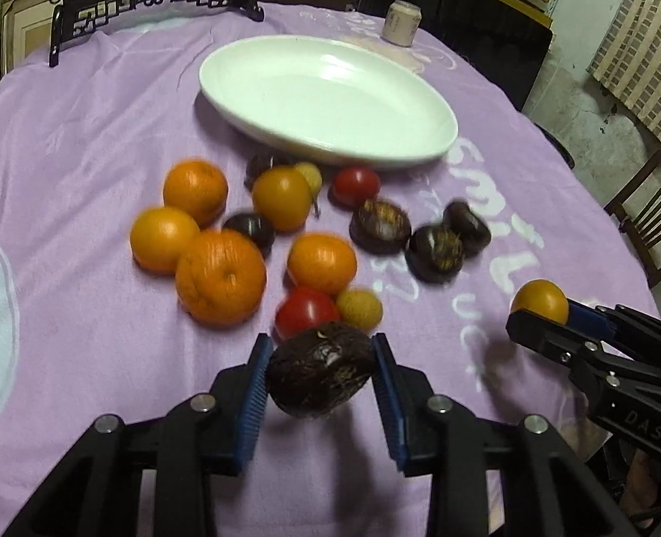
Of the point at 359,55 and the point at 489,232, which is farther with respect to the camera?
the point at 359,55

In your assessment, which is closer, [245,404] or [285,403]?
[245,404]

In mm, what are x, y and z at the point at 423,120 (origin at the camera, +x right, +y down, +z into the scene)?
(100, -156, 314)

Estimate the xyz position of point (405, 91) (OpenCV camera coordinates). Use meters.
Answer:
(0.090, -0.207, 0.340)

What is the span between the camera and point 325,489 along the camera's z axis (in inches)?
4.83

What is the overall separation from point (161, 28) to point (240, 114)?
1.364ft

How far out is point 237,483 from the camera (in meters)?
0.115

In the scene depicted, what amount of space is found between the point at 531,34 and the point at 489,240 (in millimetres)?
1596

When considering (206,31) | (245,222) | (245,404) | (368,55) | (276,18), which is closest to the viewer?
(245,404)

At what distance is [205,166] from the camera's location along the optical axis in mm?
177

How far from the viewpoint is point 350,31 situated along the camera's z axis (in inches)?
20.10

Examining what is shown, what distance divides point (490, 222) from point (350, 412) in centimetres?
20.0

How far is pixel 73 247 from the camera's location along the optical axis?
155mm

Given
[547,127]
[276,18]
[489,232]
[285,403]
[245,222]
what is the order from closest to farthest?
1. [285,403]
2. [245,222]
3. [489,232]
4. [276,18]
5. [547,127]

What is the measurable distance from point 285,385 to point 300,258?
8.2cm

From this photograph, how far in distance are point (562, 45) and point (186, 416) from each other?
6.292ft

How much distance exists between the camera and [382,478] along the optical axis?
0.131 m

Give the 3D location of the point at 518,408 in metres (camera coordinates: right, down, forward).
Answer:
(0.115, 0.086, 0.164)

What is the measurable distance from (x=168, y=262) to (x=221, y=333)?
4.5cm

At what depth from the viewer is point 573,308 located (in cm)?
15.5

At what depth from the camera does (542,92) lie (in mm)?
1260

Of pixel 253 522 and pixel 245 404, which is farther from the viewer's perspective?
pixel 253 522

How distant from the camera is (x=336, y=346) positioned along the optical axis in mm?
102
